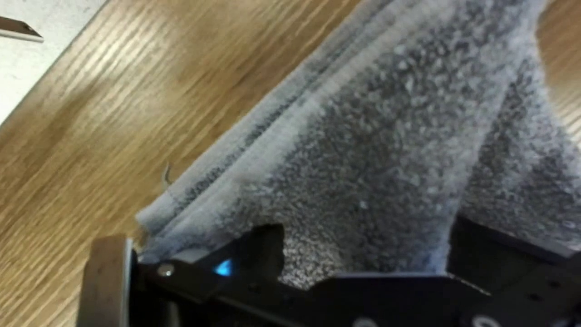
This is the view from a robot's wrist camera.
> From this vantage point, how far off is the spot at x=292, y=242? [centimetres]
13 cm or so.
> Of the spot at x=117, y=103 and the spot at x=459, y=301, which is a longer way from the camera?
I'd go with the spot at x=117, y=103.
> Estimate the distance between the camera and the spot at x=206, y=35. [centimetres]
About 12 cm.
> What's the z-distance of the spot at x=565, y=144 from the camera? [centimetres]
Roughly 13 cm.
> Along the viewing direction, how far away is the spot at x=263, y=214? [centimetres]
13 cm.
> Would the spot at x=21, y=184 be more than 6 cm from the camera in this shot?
Yes.
